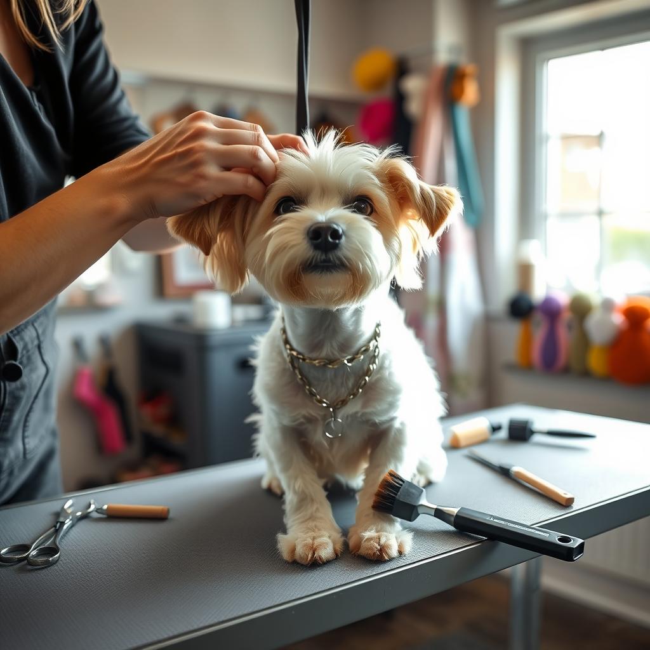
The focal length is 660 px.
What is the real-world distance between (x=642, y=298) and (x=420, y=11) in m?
1.50

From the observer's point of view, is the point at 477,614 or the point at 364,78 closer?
the point at 477,614

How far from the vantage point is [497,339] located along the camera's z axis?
271cm

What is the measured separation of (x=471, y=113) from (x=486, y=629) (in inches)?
77.7

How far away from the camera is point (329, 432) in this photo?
0.92 m

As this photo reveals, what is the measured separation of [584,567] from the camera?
7.55 ft

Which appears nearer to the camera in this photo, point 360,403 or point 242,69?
point 360,403

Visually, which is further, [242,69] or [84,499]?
[242,69]

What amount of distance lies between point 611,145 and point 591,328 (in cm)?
77

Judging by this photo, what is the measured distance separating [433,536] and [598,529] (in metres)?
0.25

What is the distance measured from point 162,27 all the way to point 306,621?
94.7 inches

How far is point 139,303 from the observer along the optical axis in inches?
107

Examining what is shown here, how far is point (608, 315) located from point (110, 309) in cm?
186

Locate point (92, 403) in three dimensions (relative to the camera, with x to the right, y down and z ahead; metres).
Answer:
(-0.89, 0.30, 2.52)

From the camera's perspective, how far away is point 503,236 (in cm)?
271

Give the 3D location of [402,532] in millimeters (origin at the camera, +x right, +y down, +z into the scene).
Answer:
(95, 256, 809)

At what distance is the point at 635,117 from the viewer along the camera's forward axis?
94.0 inches

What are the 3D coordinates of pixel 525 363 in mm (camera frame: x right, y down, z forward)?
(770, 148, 2521)

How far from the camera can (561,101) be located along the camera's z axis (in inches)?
103

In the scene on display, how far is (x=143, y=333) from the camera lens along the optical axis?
8.73ft

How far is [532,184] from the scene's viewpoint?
2732 mm

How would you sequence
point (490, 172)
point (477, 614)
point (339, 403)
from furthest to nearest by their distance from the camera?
point (490, 172) → point (477, 614) → point (339, 403)

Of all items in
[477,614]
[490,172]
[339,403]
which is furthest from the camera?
[490,172]
